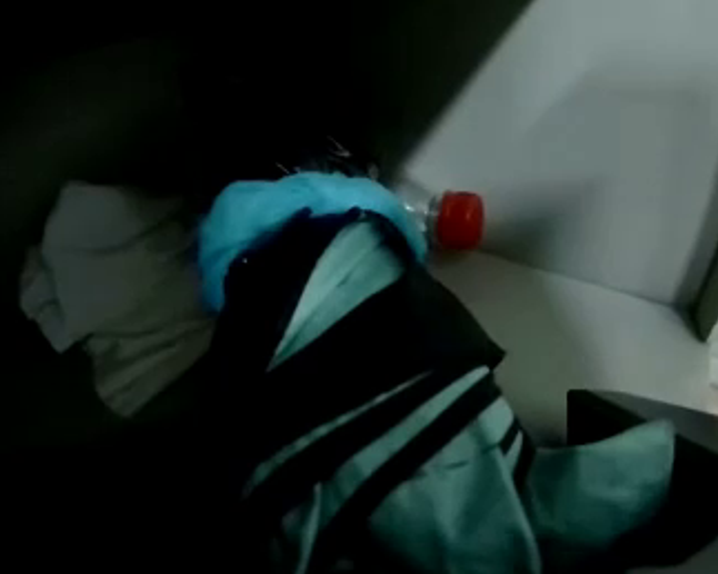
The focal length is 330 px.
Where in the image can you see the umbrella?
(387, 528)

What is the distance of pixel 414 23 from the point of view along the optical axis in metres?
0.14

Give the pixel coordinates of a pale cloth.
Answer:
[107, 317]

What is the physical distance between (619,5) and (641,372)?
15.5cm

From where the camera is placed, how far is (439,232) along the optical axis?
0.585 ft

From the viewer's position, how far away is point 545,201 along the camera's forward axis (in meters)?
0.15

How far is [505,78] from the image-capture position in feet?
0.43

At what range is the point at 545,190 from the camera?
0.14m

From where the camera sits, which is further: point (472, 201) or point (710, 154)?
point (472, 201)

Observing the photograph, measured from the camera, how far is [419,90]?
163 mm

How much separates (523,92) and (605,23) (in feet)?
0.16

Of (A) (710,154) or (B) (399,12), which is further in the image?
(B) (399,12)

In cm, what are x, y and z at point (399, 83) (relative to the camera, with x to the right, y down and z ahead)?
(2.0, -11.5, 16.8)

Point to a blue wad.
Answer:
(267, 203)

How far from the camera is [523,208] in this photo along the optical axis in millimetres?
158

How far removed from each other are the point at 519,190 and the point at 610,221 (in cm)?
4.8

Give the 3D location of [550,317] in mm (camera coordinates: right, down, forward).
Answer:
(88, 16, 142)

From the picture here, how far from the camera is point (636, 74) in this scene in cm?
9.3

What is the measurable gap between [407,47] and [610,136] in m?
0.12

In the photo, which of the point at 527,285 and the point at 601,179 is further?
the point at 527,285
